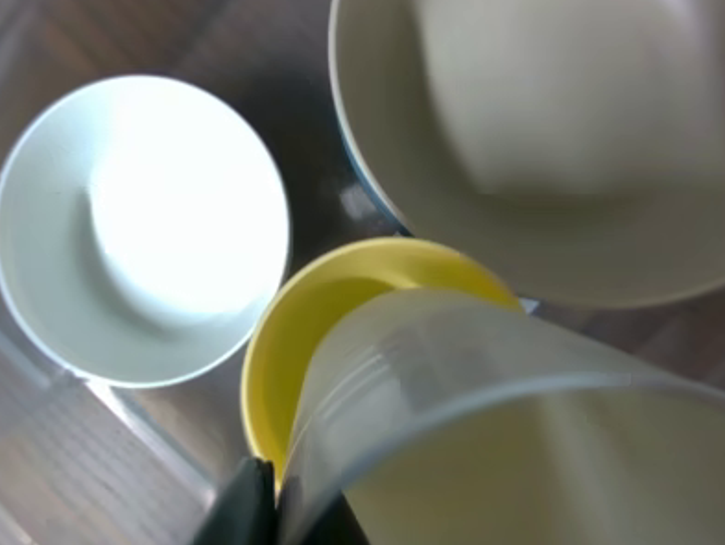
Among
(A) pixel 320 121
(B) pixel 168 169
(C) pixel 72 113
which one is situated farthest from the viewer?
(A) pixel 320 121

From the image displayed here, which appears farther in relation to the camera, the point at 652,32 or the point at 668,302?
the point at 652,32

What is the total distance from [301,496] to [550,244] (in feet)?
0.62

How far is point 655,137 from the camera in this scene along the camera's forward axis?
0.858 ft

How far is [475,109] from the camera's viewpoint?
26.6 cm

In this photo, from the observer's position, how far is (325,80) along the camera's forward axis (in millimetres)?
287

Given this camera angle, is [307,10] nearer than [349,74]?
No

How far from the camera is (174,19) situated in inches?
11.37

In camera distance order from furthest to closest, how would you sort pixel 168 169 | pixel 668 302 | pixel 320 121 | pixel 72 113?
1. pixel 320 121
2. pixel 168 169
3. pixel 72 113
4. pixel 668 302

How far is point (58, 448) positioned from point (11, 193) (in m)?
0.14

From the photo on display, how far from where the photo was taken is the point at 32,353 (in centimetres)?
28.4

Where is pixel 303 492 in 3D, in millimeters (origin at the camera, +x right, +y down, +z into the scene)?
(-8, 29, 78)

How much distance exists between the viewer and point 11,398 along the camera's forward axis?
0.29m

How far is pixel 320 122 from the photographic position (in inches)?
11.33

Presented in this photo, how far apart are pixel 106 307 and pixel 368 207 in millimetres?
130

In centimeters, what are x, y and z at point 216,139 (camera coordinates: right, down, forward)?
(-5.8, -5.3, 23.3)

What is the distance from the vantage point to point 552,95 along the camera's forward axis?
26.7cm

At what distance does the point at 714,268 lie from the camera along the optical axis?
20.0 cm

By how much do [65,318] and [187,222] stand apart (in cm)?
6.8

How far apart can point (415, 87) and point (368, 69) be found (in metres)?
0.05

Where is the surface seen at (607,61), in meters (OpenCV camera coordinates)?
(0.100, -0.087, 0.265)

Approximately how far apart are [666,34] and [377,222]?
0.14m

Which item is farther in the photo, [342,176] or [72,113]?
[342,176]
